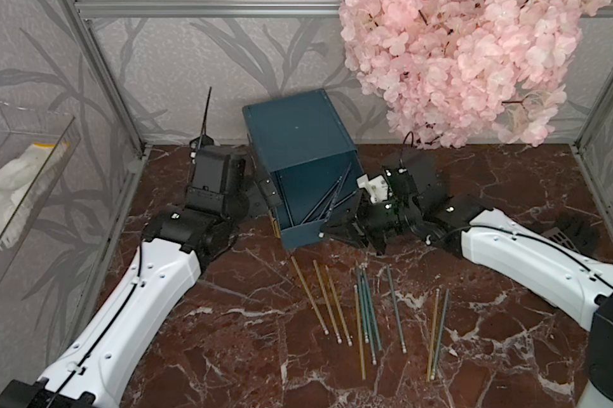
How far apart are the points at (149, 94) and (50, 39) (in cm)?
26.0
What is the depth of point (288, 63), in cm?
109.4
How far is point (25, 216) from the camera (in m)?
0.666
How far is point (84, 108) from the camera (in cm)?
103.6
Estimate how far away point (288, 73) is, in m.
1.113
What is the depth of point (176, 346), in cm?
89.5
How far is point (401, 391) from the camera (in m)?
0.837
